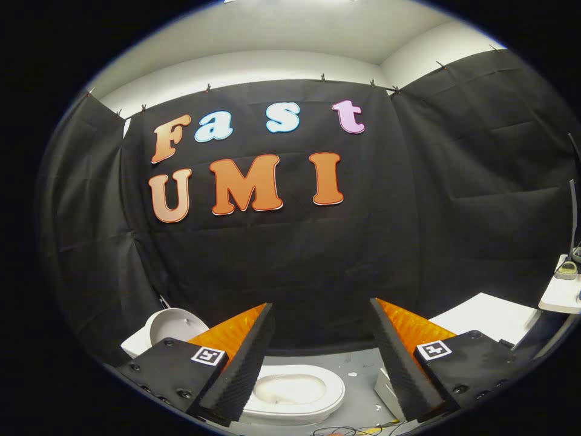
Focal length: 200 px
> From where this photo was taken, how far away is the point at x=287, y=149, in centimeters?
About 105.5 cm
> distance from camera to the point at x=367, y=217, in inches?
About 42.1 in
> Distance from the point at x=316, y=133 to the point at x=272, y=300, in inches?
About 44.9 in
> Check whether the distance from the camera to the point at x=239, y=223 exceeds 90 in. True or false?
False
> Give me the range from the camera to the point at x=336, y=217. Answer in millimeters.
About 1055 mm
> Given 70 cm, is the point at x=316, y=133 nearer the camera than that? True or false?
False
